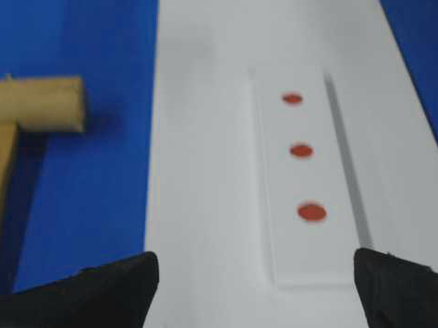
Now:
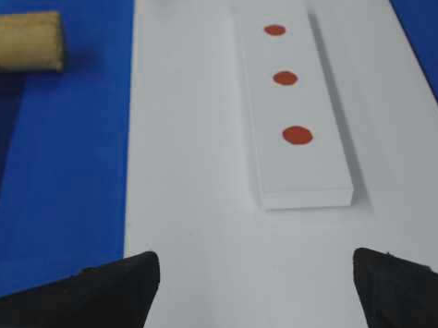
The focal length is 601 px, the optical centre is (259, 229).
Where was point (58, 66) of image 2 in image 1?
[80, 128]
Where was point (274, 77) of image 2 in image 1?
[291, 149]
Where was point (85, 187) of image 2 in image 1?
[103, 255]
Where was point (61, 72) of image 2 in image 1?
[83, 134]
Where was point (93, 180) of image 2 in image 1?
[111, 249]
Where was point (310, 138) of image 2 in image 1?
[324, 214]
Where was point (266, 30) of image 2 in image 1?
[284, 98]
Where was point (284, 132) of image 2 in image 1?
[298, 207]
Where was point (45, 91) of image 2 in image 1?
[67, 153]
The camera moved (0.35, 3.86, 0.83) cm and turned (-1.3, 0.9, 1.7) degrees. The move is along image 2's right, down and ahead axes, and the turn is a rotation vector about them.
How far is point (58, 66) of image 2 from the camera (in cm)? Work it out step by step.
Match in image 1: (80, 128)
Lens distortion: small
Without the rotation = (80, 128) rotated by (1.3, -0.9, -1.7) degrees = (66, 119)
Parallax in y = 119 − 66 = 53 px
Pixels from centre = 119 − 229 = -110 px
Depth = (focal length × move down − pixels from centre × move ahead) / parallax = (601 × 3.86 − (-110) × 0.83) / 53 = (2319.86 − (-91.3)) / 53 = 2411.16 / 53 = 45.5 cm
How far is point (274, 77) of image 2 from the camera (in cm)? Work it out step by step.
Match in image 1: (291, 149)
Lens distortion: small
Without the rotation = (291, 149) rotated by (1.3, -0.9, -1.7) degrees = (279, 134)
Parallax in y = 134 − 77 = 57 px
Pixels from centre = 134 − 229 = -95 px
Depth = (focal length × move down − pixels from centre × move ahead) / parallax = (601 × 3.86 − (-95) × 0.83) / 57 = (2319.86 − (-78.85)) / 57 = 2398.71 / 57 = 42.1 cm
